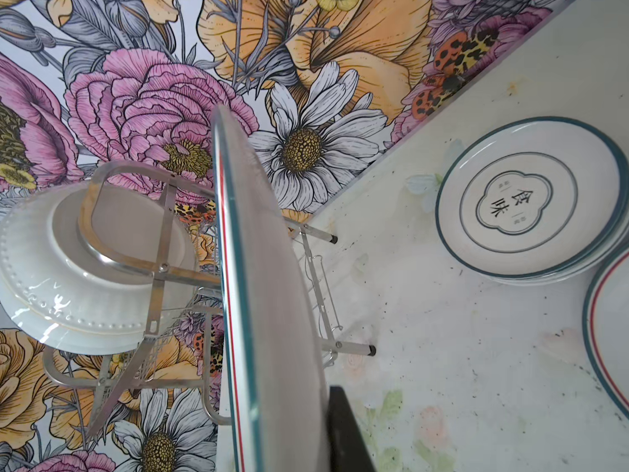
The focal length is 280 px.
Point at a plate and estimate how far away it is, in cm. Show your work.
Pixel: (536, 190)
Edges: (494, 130), (571, 265)
Apparent size = sqrt((571 - 494)**2 + (265 - 130)**2) = 155 px
True size ~ 17.7 cm
Distance from the camera = focal length * true size / apparent size = 280 * 17.7 / 155 = 32.0 cm
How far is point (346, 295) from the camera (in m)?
0.542
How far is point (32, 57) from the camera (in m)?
0.397
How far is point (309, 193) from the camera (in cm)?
67.0
